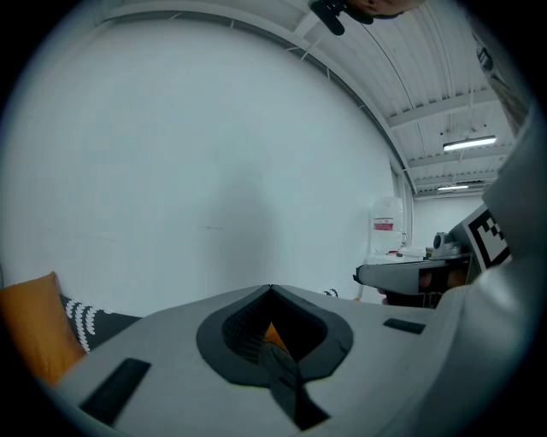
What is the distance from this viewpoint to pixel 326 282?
730mm

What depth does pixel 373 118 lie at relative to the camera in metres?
1.444

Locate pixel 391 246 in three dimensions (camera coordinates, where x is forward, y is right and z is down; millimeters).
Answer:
(828, 965, 220)

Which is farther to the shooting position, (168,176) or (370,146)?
(370,146)

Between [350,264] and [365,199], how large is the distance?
59.7cm

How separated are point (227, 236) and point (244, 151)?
0.361m

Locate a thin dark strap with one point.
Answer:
(284, 369)

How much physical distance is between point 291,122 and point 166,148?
2.093ft

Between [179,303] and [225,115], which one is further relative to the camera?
[225,115]

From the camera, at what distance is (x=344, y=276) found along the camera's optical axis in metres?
0.829

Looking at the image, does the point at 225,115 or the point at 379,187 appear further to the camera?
the point at 379,187

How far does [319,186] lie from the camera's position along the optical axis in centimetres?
71.2

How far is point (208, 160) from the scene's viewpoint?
43.3 cm

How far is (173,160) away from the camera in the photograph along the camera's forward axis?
1.223 feet

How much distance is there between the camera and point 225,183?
466 mm

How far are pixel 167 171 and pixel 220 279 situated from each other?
17.38 inches

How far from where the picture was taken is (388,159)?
1.677 metres

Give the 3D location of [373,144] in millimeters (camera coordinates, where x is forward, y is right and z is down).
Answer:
(1296, 1290, -977)
